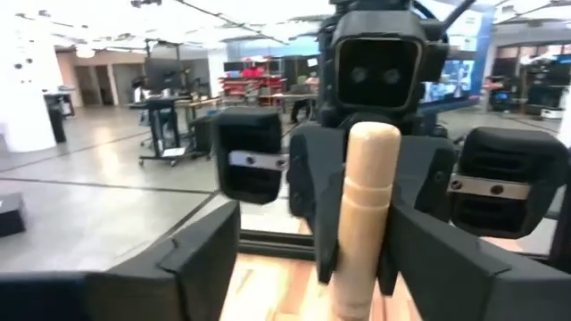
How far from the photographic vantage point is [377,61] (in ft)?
0.518

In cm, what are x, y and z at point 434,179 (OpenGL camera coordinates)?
(7.4, -0.8, -14.5)

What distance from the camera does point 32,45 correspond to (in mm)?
4734

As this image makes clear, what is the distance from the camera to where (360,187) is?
96 mm

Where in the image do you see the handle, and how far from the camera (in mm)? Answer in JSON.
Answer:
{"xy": [368, 214], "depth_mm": 99}

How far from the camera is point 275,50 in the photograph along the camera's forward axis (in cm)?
546.5

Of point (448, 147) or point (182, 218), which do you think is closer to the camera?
point (448, 147)

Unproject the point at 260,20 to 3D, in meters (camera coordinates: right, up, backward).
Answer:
(-0.514, 2.614, -5.287)

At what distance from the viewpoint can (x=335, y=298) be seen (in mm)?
117

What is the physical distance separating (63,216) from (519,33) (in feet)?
22.709

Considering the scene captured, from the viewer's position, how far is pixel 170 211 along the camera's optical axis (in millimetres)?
2799

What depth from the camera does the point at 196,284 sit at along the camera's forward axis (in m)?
0.068

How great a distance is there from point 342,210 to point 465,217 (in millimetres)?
109

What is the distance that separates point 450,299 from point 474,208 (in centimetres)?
12.3

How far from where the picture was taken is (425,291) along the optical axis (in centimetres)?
8.1

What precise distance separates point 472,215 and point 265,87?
5685 mm

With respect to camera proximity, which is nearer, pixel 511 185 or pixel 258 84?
pixel 511 185

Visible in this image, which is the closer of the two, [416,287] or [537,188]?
[416,287]
